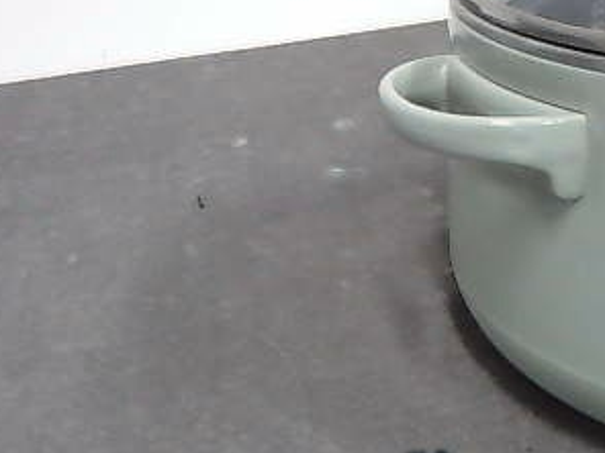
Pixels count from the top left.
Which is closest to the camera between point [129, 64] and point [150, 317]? Point [150, 317].
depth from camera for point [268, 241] 466 millimeters.
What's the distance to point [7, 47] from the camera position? 767 millimeters.
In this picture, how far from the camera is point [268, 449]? 324 millimeters.
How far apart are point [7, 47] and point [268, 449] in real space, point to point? 535 millimeters.
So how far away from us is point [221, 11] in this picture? 778 millimeters.
